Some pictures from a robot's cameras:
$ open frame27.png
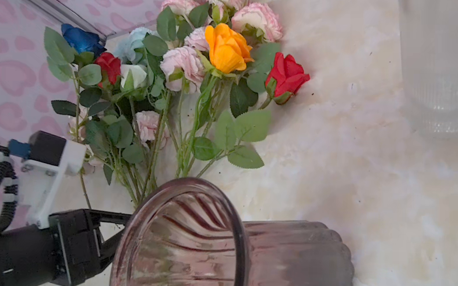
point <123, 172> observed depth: 54 cm.
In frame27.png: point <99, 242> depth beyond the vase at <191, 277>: 14 cm.
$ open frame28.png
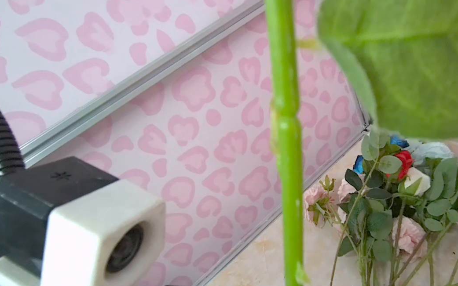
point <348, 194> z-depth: 51 cm.
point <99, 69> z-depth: 59 cm.
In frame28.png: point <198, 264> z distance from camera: 75 cm.
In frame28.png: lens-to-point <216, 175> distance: 71 cm.
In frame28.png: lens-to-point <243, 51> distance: 66 cm.
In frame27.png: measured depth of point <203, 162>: 49 cm.
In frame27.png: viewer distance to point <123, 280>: 19 cm.
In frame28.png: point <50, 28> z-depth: 56 cm.
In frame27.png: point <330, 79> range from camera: 39 cm.
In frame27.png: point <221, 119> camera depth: 41 cm.
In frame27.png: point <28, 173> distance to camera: 34 cm.
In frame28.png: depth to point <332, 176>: 69 cm.
